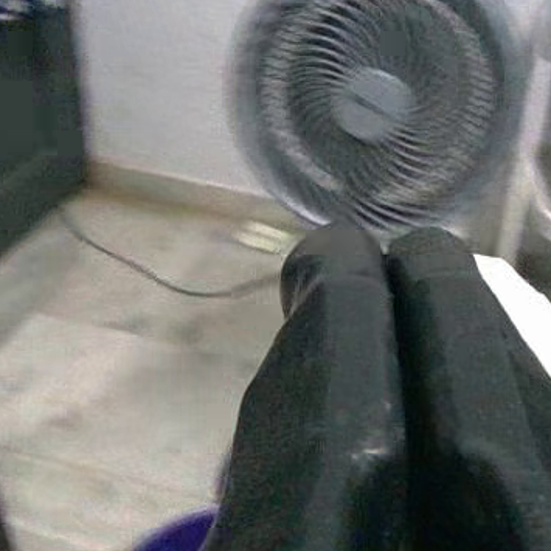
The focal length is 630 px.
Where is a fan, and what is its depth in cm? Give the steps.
Position in the image: (381, 62)
Opposite edges: (234, 63), (519, 108)
Span in the image = sqrt((519 - 234)**2 + (108 - 63)**2) = 289 px
Physical span ~ 24.4 cm
Depth = focal length * physical span / span in the image = 630 * 24.4 / 289 = 53.2 cm
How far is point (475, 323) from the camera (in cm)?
6.7
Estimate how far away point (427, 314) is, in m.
0.070
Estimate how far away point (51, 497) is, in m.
0.898
